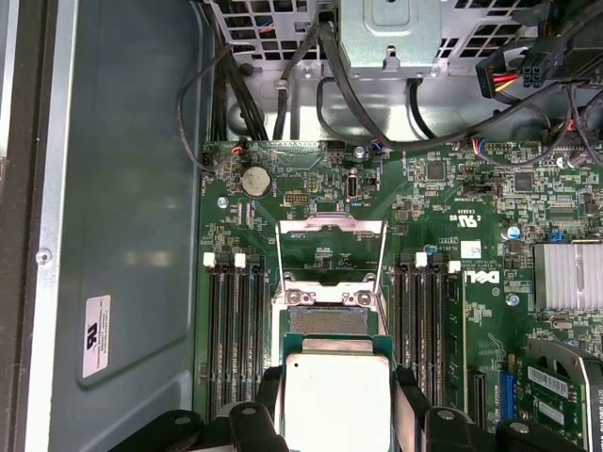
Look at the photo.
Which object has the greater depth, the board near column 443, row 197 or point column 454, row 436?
The board near column 443, row 197.
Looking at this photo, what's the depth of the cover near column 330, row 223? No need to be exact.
246 mm.
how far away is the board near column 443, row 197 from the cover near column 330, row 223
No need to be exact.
79 mm.
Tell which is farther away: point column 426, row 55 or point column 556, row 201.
Point column 556, row 201.
